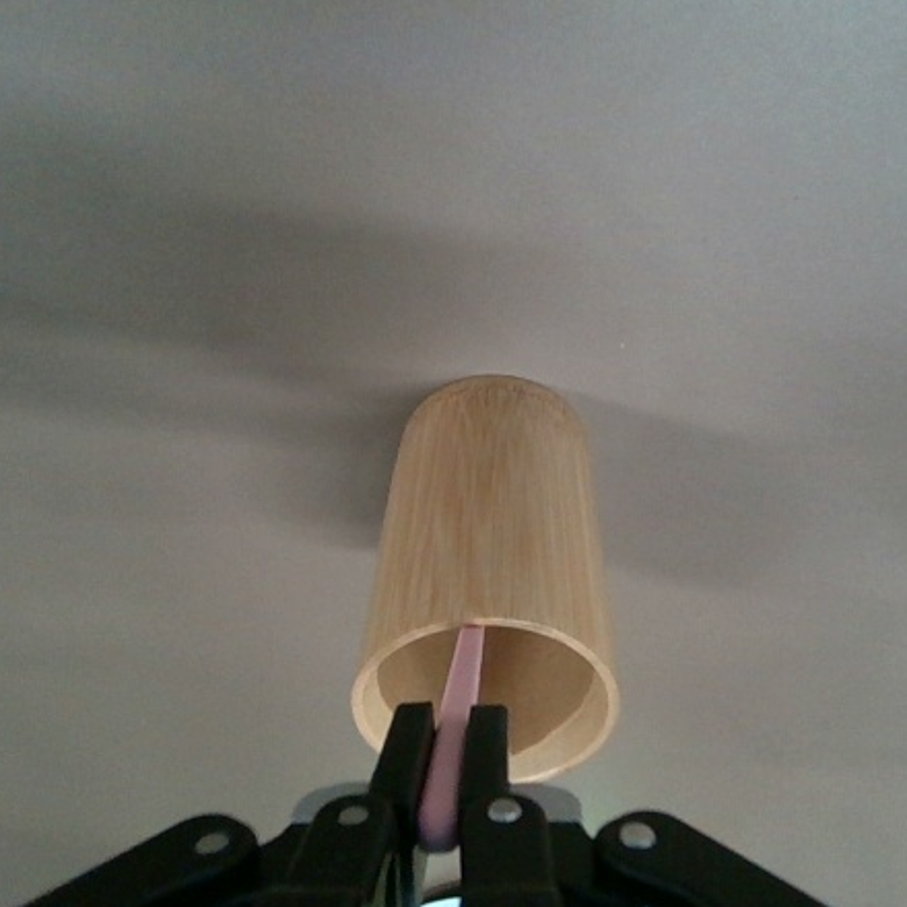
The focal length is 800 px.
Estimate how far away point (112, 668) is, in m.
0.437
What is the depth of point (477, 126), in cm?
25.4
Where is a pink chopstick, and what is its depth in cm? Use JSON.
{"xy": [452, 716], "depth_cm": 15.6}
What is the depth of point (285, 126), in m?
0.256
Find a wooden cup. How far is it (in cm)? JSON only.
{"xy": [487, 551], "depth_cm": 23.0}
